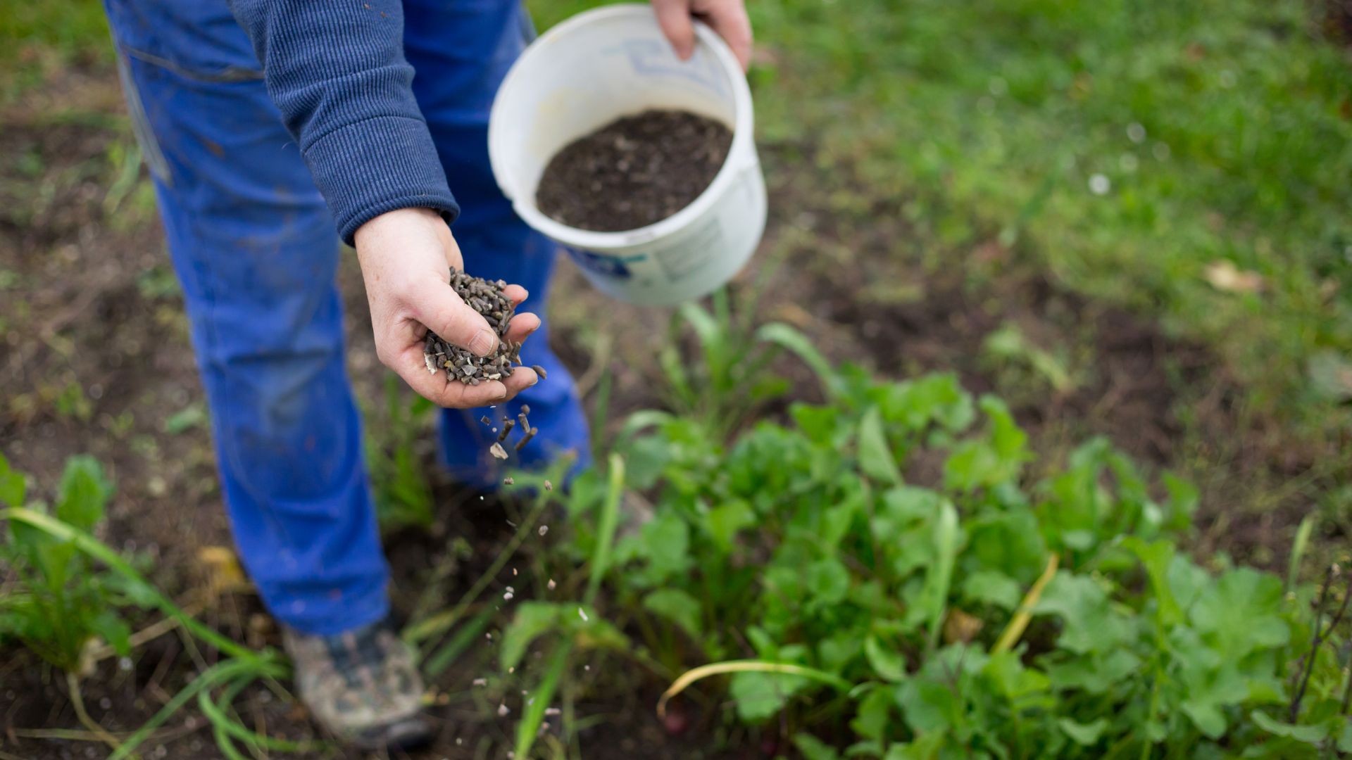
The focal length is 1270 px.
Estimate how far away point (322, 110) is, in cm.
105.4
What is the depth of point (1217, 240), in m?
2.02
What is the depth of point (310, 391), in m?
1.38
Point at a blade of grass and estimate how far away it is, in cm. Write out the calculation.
Location: (591, 595)
Endpoints: (524, 755), (624, 457)
Size in the image = sqrt((624 - 524)**2 + (755 - 457)**2) = 314 px
Real size ~ 35.1 cm
Distance = focal length * real size / size in the image = 1270 * 35.1 / 314 = 142.0 cm
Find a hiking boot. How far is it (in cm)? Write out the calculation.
Location: (361, 686)
Endpoints: (286, 629), (429, 740)
Size in the image = sqrt((429 - 286)**2 + (740 - 629)**2) = 181 px
Real size ~ 21.3 cm
Distance = focal length * real size / size in the image = 1270 * 21.3 / 181 = 149.5 cm
